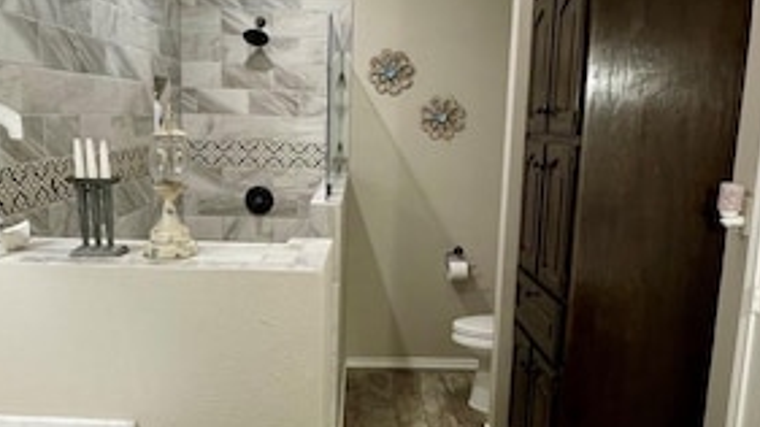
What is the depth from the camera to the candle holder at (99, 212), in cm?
173.1
